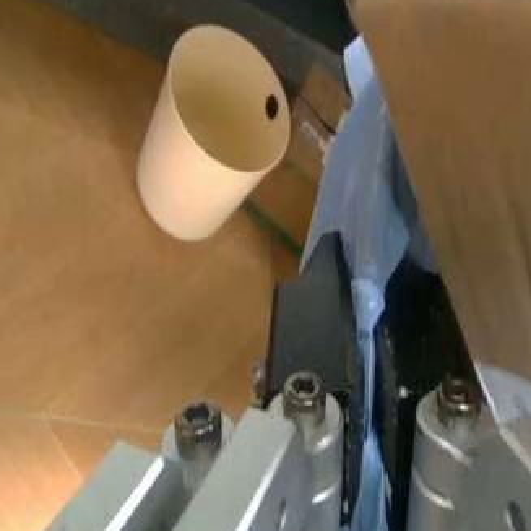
To fit around the plain cream bin, the fingers should spread 22.5 cm.
The z-distance from the camera to the plain cream bin is 104.5 cm.
